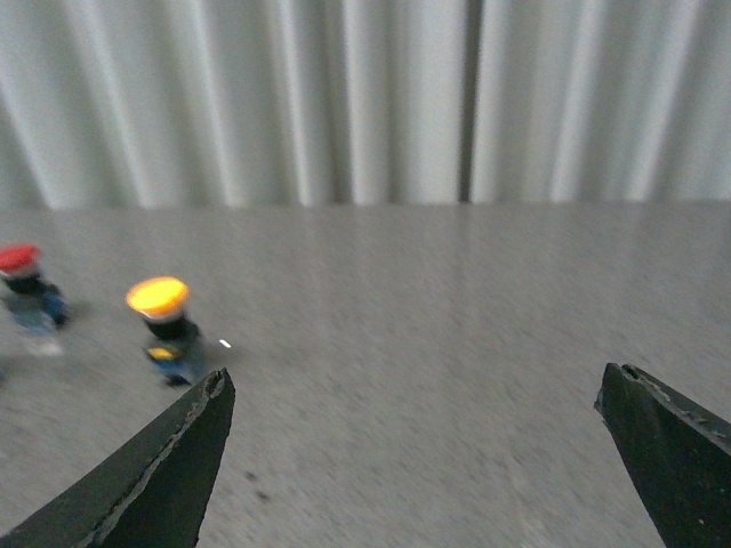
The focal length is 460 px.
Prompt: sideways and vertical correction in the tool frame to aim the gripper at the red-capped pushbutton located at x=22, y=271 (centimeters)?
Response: 30.0 to the left, then 11.5 down

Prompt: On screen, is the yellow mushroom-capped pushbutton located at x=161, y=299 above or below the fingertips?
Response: Above.

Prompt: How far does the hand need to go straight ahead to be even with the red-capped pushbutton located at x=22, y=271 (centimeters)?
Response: 25.7

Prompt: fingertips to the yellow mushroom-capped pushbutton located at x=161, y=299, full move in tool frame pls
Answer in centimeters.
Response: 14.4 to the left, then 9.2 down, then 17.6 forward

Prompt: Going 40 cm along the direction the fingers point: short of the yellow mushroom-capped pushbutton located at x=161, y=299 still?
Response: No.

